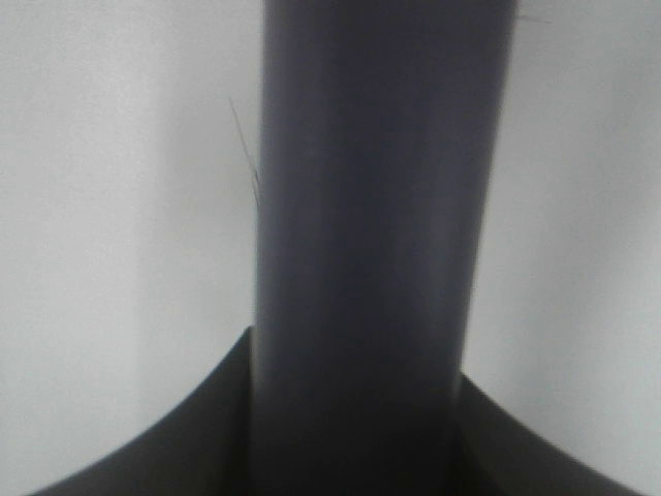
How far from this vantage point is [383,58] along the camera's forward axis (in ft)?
0.241

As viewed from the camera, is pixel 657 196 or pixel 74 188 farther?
pixel 657 196

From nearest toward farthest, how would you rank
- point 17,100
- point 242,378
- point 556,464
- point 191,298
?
point 556,464 < point 242,378 < point 17,100 < point 191,298

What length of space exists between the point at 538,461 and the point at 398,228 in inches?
1.41

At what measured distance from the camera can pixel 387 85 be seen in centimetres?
7.3

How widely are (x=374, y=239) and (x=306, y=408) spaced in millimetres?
28

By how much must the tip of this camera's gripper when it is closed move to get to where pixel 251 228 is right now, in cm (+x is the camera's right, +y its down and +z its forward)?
(-2.8, -3.2, 5.9)

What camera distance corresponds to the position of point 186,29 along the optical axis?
0.154m

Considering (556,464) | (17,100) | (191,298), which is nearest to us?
(556,464)

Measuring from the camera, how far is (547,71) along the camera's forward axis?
0.171 m

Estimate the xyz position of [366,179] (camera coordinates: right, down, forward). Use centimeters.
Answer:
(0.5, -0.7, 7.5)

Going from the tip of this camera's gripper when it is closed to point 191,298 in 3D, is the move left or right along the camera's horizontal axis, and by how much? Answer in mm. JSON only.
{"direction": "left", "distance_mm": 51}

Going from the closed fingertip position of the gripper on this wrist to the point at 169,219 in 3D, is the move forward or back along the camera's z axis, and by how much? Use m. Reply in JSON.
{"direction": "forward", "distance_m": 0.055}

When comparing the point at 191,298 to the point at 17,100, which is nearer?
the point at 17,100

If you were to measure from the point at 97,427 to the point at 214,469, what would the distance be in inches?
6.54

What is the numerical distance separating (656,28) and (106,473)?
7.66 inches

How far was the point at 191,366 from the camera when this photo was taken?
19.8 cm

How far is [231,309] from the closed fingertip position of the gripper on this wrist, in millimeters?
80

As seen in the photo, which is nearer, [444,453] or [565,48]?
[444,453]

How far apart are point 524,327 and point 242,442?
0.157 meters

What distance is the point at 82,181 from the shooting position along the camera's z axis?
168 mm

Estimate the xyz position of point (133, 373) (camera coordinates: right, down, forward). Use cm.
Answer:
(-7.4, 5.4, 19.7)

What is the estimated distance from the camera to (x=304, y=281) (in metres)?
0.079

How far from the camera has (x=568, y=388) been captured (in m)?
0.223

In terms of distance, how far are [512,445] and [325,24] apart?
0.216 ft

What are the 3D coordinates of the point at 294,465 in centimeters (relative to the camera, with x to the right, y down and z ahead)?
(-0.6, 3.6, 8.0)

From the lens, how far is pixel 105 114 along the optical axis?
0.160m
